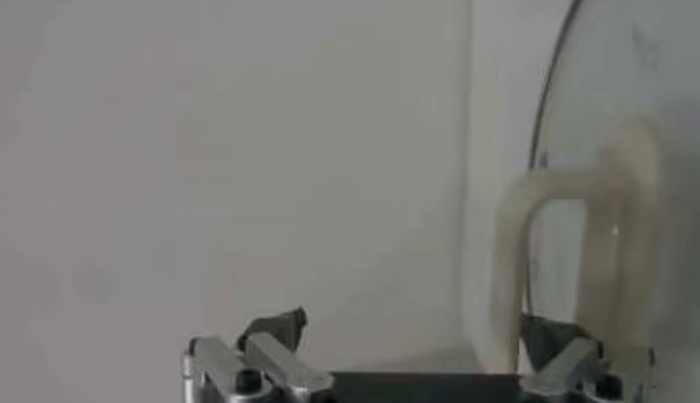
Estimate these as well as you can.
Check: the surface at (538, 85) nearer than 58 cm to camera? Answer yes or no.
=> yes
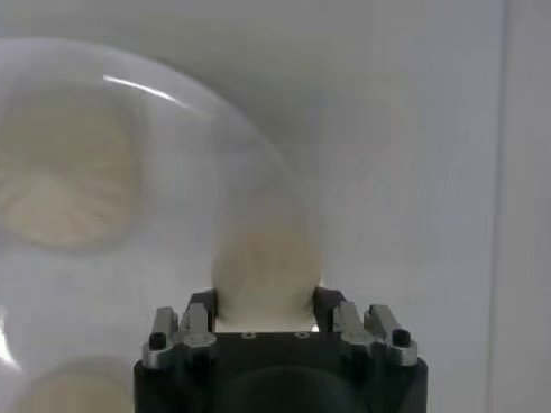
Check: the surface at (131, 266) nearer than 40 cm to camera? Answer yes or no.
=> yes
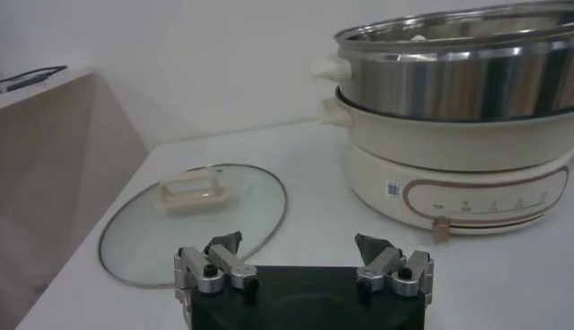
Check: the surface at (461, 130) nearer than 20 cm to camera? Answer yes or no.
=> no
